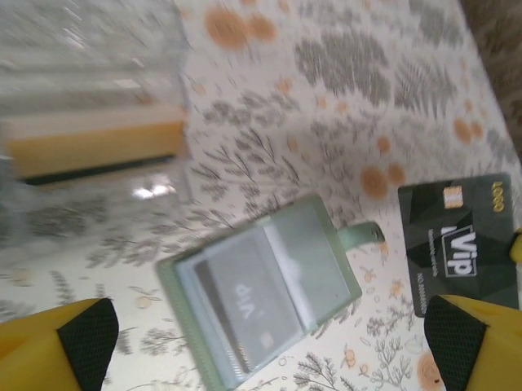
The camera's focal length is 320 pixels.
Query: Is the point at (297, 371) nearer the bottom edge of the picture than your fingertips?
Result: Yes.
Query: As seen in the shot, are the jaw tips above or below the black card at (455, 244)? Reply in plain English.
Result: The jaw tips appear below the black card at (455, 244) in the shot.
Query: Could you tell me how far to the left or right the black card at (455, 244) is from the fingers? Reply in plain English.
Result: Taken left-right from the claw, the black card at (455, 244) is located 10.3 cm right.
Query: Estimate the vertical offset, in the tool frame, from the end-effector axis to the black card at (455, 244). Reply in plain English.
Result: For the arm to point straight at the black card at (455, 244), its up/down shift in gripper coordinates is 2.8 cm down.
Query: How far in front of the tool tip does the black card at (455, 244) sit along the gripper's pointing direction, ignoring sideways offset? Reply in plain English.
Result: Counting only the direction the gripper points, the black card at (455, 244) is ahead of the jaw tips by 7.5 cm.
